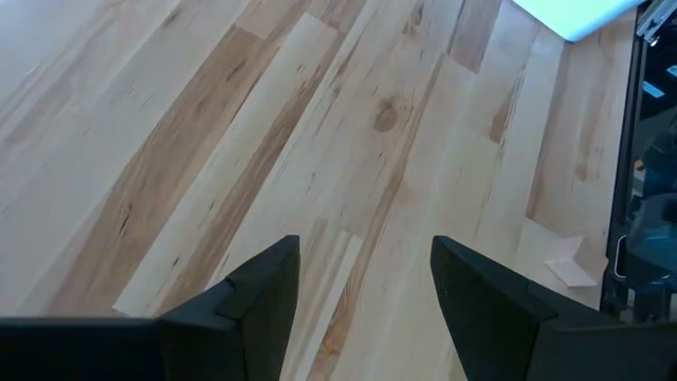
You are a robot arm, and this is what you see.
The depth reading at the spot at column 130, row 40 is 262mm.
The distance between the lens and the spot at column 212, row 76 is 272mm.
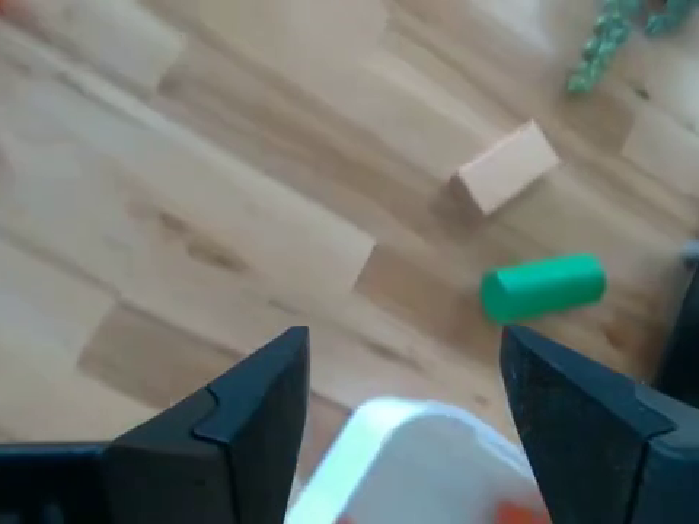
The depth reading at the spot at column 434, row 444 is 261mm.
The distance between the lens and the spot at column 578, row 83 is 303mm.
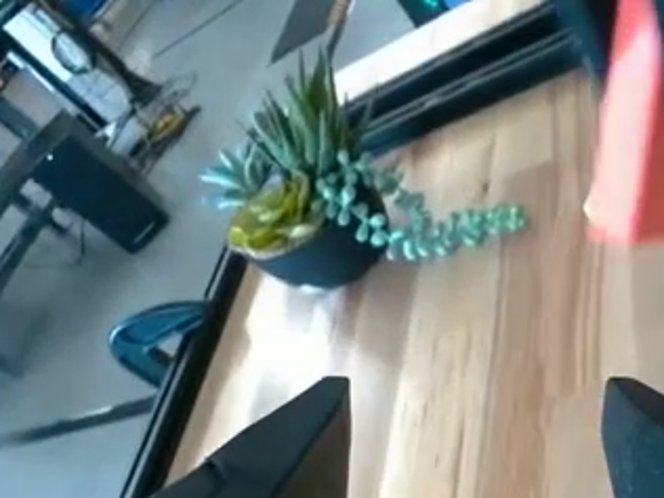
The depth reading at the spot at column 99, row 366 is 2961mm.
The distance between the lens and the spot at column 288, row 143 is 447mm.
